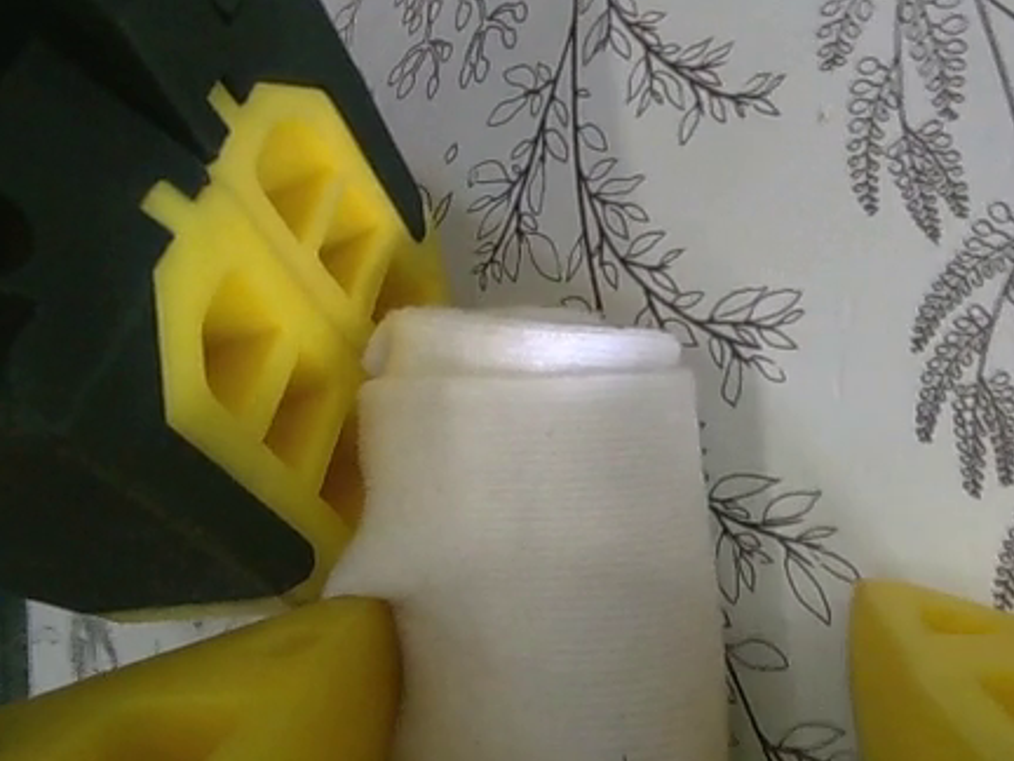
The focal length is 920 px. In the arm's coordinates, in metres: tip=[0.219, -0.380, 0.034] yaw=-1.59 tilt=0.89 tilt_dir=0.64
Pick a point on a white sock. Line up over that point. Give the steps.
White sock: pixel (543, 581)
Spot straight below the gripper: (612, 632)
Gap right in the picture: about -0.003 m
Gap up in the picture: about 0.005 m
Picture right, in the arm's axes = (cos(yaw), sin(yaw)) = (cos(-1.59), sin(-1.59)) = (-0.019, -1.000)
Picture up, in the arm's axes = (-sin(yaw), cos(yaw)) = (1.000, -0.019)
Move = gap right * picture right + gap up * picture up = -0.003 * (-0.019, -1.000) + 0.005 * (1.000, -0.019) = (0.005, 0.003) m
New position = tip + move = (0.219, -0.380) + (0.005, 0.003) = (0.224, -0.377) m
Length of the move = sqrt(0.005^2 + 0.003^2) = 0.006 m
Lined up already (within 0.02 m)? 0.006 < 0.02, so yes
